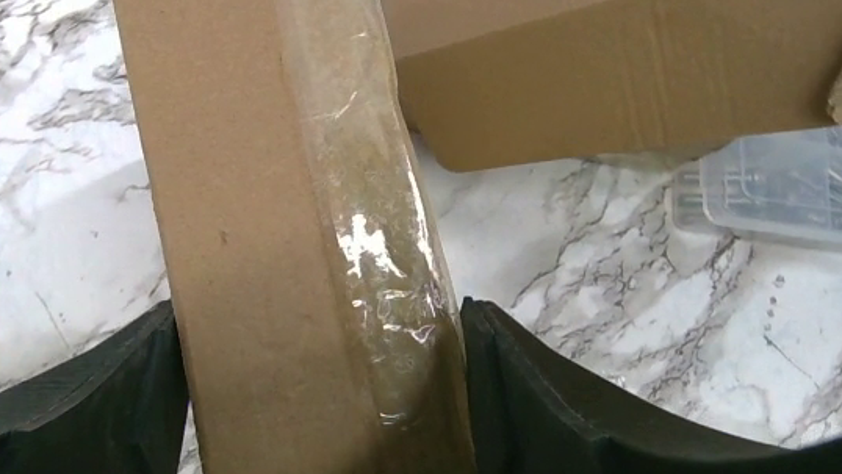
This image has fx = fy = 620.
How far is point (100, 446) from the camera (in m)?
0.089
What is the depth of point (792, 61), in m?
0.189
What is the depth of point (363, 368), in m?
0.129
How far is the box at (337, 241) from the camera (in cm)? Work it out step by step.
True size ≈ 5.6 cm
Opposite edges: (169, 274), (428, 224)
Size in the image = √((428 − 169)² + (274 − 224)²) = 264 px
Depth = focal length × true size / size in the image = 620 × 5.6 / 264 = 13.2 cm
